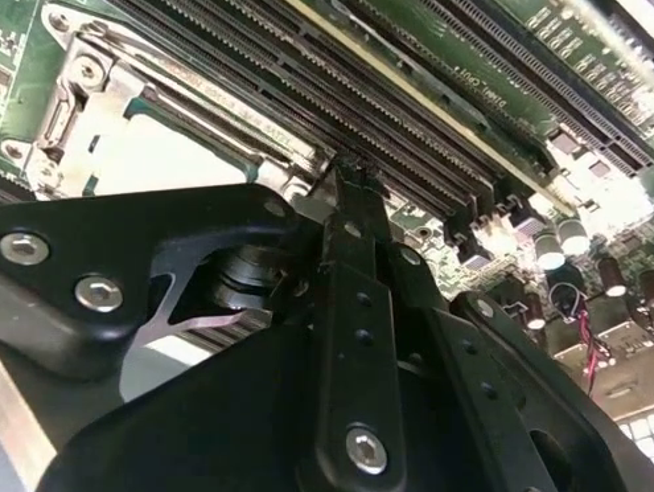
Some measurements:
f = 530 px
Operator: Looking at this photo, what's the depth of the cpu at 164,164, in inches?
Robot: 6.2 in.
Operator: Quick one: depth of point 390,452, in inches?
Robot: 2.6 in.
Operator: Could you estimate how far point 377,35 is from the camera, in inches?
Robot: 5.0 in.
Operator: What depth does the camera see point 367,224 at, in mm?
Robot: 131 mm.
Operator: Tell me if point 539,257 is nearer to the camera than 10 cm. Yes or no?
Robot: No.
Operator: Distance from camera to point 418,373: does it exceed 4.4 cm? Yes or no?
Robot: Yes.
